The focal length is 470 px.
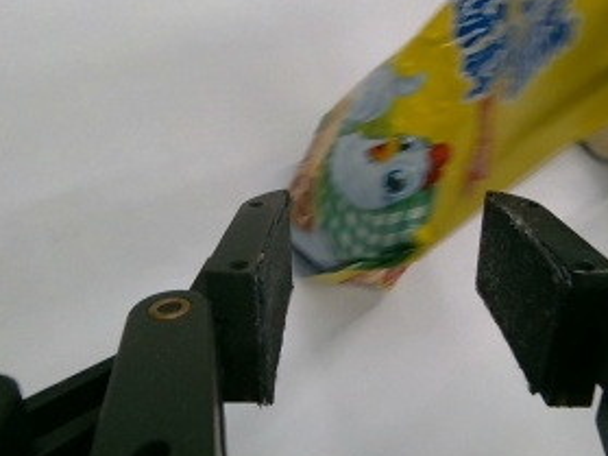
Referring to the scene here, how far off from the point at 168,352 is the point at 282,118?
0.204 m

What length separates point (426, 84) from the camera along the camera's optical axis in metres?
0.162

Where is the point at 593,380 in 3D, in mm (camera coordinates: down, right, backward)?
(25, 48, -75)

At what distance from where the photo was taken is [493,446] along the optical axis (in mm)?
221

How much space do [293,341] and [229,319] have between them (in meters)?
0.131

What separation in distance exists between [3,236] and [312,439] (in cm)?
14.1

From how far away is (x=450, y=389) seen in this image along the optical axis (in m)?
0.225

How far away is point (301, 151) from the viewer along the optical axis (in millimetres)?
249

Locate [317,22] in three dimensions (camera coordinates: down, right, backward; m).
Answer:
(-0.129, 0.009, -0.295)

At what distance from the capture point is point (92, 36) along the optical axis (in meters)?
0.231

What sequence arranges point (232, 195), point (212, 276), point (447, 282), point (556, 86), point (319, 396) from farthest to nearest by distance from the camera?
point (447, 282) → point (232, 195) → point (319, 396) → point (556, 86) → point (212, 276)

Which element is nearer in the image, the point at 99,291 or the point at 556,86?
the point at 556,86

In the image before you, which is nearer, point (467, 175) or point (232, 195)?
point (467, 175)

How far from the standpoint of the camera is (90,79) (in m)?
0.222

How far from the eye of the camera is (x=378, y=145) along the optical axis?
0.552 feet

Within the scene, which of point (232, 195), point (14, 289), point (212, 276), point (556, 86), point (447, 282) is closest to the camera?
point (212, 276)

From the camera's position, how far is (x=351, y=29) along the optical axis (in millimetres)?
305

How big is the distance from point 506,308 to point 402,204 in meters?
0.075

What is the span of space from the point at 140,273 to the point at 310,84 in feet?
0.474

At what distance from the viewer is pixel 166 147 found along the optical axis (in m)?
0.222

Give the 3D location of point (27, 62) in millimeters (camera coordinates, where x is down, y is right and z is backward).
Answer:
(-72, -120, -214)

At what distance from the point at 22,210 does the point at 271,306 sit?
0.473 feet

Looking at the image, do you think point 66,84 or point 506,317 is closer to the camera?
point 506,317
